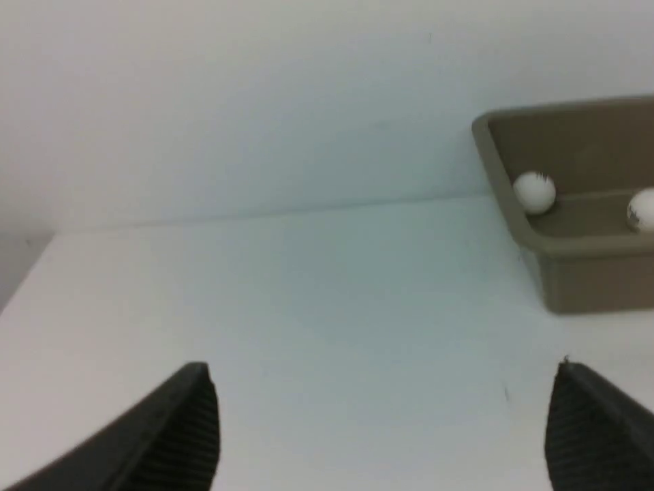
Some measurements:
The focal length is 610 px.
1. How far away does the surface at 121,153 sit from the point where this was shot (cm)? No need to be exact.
59
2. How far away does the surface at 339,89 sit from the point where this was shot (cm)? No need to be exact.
55
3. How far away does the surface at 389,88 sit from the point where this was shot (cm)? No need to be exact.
55
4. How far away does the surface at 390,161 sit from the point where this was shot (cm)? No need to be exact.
59
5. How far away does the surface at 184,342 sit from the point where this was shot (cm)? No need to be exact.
50
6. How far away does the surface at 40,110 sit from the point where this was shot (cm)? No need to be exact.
57
